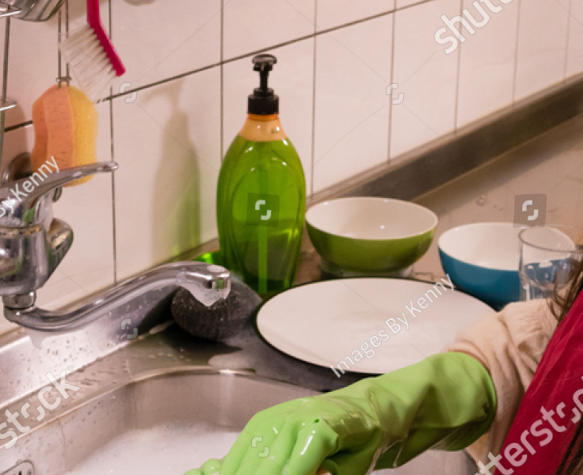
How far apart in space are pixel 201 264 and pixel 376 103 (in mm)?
665

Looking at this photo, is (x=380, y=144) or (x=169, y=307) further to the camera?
(x=380, y=144)

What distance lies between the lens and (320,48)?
1605 millimetres

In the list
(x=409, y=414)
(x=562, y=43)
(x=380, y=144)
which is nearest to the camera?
(x=409, y=414)

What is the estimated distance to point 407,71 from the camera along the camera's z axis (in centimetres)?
182

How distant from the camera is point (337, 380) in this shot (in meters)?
1.29

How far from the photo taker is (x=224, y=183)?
1.42 meters

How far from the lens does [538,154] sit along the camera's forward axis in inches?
83.1

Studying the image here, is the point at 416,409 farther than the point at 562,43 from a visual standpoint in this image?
No

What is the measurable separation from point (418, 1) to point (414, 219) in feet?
1.26

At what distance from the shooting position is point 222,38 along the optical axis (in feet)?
4.65

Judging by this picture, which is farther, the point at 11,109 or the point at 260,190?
the point at 260,190

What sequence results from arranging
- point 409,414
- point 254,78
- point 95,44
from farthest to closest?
point 254,78, point 95,44, point 409,414

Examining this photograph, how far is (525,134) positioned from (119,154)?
1.05 metres

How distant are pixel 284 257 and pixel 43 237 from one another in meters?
0.43

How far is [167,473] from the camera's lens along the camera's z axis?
49.8 inches

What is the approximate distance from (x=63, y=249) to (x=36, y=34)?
21 centimetres

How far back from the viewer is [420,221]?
1.62m

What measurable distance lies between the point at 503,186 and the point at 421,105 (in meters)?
0.20

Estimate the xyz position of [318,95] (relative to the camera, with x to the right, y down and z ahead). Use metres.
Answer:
(0.04, -0.20, 1.63)

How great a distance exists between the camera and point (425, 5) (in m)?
1.83

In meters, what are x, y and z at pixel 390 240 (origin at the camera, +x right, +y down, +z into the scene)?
(0.13, 0.00, 1.51)

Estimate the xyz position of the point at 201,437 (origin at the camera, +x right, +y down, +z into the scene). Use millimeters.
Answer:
(-100, 223, 1317)
